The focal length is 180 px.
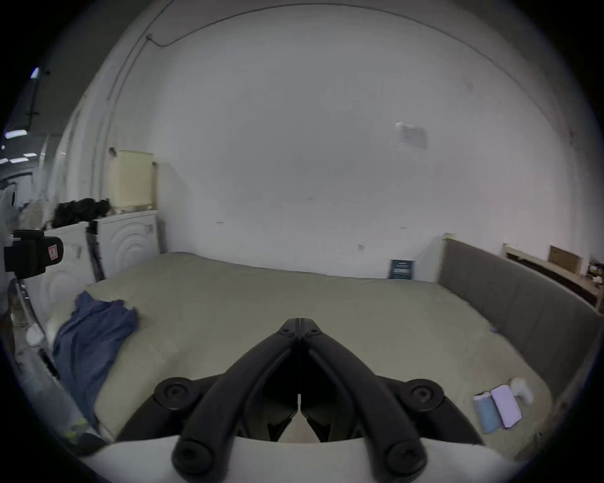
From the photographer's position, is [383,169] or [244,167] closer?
[383,169]

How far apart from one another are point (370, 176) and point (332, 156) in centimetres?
26.3

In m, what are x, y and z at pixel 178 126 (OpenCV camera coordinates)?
(-1.106, -1.036, 1.131)

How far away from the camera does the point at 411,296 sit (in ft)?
2.57

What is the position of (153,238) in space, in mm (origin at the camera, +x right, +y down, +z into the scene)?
(-1143, -27, 1070)

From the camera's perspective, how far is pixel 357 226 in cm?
107.7

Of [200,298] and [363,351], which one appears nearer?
[363,351]

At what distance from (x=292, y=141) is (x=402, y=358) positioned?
1225 millimetres

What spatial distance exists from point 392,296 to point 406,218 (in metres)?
0.52

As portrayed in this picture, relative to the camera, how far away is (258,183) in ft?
3.69

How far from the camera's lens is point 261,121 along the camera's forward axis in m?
1.02

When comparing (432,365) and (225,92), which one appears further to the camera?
(225,92)

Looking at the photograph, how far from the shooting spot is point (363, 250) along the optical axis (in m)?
1.10

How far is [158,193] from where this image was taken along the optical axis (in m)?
1.18

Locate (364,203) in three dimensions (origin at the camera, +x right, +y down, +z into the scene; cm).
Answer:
(38.3, -23.8, 104.2)

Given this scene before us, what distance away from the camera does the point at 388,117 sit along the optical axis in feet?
2.92

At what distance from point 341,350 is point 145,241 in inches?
58.84

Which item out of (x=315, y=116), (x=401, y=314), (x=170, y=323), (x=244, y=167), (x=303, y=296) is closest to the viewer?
(x=170, y=323)

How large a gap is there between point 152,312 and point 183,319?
16.4 cm

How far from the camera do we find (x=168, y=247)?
1.26 metres

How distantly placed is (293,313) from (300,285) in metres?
0.26

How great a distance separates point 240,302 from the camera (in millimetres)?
705

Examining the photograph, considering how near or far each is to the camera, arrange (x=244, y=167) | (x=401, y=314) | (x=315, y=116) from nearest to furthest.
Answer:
(x=401, y=314) < (x=315, y=116) < (x=244, y=167)
